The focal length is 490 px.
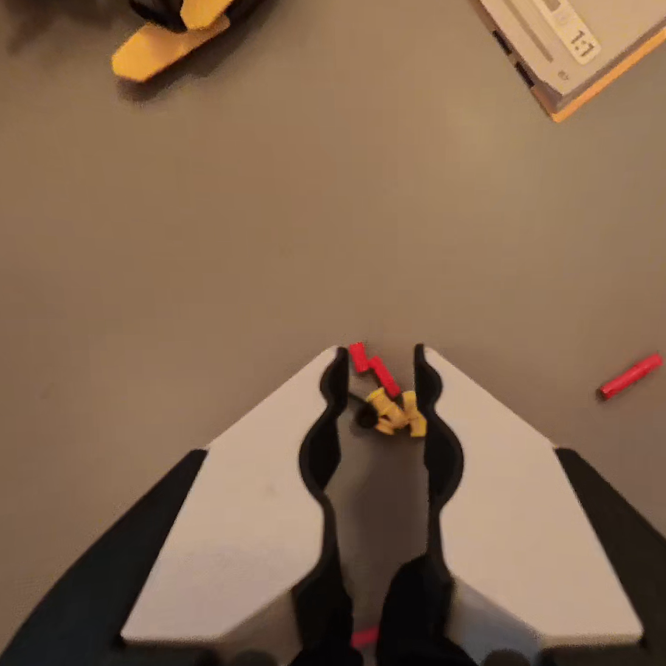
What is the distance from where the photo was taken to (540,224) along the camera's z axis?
6.74 inches

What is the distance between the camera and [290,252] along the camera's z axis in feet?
0.578

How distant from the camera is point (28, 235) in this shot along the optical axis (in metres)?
0.181

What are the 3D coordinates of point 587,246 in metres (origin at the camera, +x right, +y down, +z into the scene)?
(0.091, -0.029, 0.169)

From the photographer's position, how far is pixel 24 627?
64 mm

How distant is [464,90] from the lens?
0.176 m

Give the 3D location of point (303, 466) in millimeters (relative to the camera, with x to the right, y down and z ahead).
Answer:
(-5, 26, 89)

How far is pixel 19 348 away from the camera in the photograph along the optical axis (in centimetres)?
17.9

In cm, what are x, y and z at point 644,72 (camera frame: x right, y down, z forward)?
(10.9, -8.8, 17.2)

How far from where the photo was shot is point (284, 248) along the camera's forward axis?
17.6 centimetres

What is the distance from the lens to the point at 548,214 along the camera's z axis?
171 millimetres

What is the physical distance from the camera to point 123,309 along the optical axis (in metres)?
0.178
